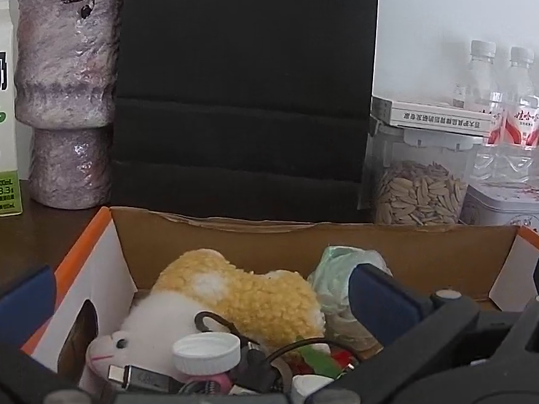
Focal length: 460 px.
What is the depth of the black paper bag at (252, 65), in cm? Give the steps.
True span ≈ 25.3 cm
Opposite edges: (118, 58), (373, 73)
Apparent span = sqrt((373 - 118)^2 + (73 - 58)^2) = 255 px
Distance from the camera = focal length * true span / apparent span = 460 * 25.3 / 255 = 45.6 cm
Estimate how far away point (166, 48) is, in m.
0.446
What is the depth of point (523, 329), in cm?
7.0
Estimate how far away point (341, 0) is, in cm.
40.6
